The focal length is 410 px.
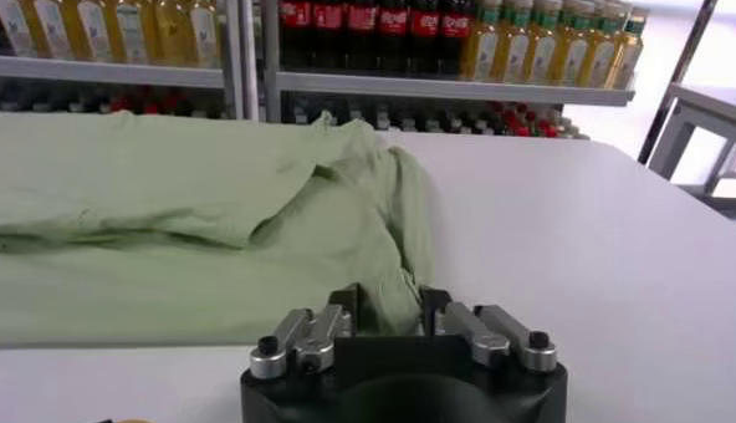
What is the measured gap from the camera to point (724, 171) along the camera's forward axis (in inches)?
78.11

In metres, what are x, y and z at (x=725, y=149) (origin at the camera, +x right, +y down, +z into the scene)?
(1.756, -0.302, 1.949)

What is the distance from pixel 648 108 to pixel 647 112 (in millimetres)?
17

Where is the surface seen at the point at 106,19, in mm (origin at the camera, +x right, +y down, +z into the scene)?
(-521, -382, 825)

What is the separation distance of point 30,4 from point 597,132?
1.822 metres

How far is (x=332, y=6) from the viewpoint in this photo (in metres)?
0.823

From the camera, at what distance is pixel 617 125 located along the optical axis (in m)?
1.660

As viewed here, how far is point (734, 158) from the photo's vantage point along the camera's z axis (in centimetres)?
197.8

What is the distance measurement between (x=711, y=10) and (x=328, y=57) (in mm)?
831

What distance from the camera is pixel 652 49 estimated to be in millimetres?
1493

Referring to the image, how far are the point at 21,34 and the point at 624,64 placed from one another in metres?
1.317

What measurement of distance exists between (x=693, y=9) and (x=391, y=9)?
1.293 metres

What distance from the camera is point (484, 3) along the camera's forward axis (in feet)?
2.835

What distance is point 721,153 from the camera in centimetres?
194.9

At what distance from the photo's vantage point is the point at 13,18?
2.684ft

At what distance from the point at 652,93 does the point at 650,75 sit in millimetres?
75

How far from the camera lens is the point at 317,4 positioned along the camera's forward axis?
0.830 meters

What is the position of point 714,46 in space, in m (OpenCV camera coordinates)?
(1.427, -0.678, 1.639)
